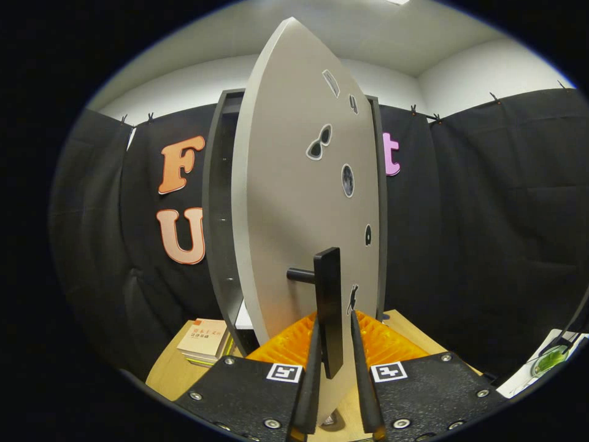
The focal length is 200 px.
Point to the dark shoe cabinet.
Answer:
[218, 202]

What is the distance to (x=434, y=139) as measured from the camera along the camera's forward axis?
2.903 feet

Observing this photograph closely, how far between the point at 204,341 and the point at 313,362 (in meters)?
0.671

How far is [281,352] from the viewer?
85 mm

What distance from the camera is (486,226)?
0.608 metres

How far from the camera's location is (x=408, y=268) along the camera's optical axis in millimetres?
869

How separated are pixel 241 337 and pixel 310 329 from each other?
16.37 inches

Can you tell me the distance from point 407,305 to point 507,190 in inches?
33.66

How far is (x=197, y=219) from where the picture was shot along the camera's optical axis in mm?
805

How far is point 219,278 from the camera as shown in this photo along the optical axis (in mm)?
381

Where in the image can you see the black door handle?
(329,306)

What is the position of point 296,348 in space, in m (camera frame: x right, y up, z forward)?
(-0.003, -0.079, 0.089)

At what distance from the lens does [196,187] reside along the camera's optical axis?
2.624ft

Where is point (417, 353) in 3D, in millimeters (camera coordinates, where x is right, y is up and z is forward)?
(56, -75, 64)

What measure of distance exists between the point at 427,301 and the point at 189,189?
1.375 metres

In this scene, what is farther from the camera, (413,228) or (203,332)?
(413,228)

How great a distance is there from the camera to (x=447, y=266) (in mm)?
836

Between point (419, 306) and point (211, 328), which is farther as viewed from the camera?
point (419, 306)

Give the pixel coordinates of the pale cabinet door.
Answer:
(294,196)
